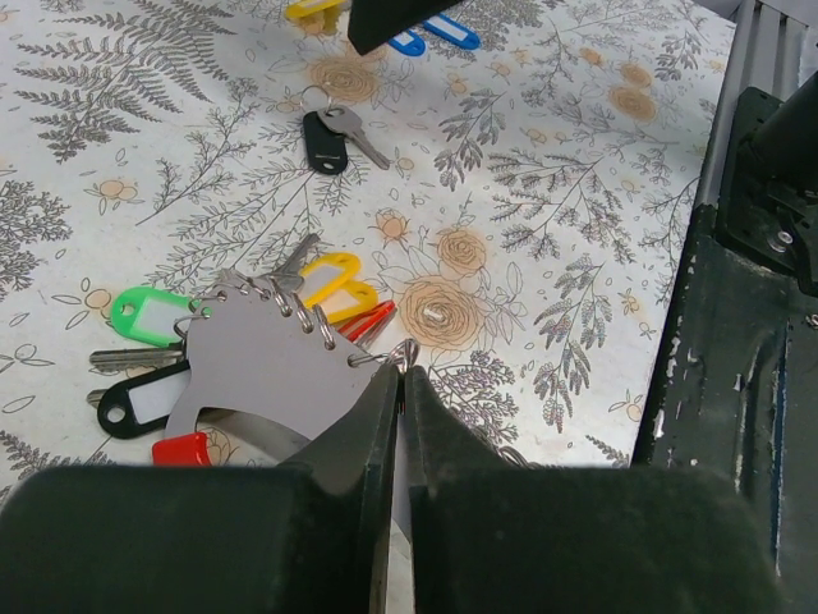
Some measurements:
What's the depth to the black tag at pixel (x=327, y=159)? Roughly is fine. It's roughly 27 cm from the lens.
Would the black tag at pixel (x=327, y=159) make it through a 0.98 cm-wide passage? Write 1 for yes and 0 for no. 0
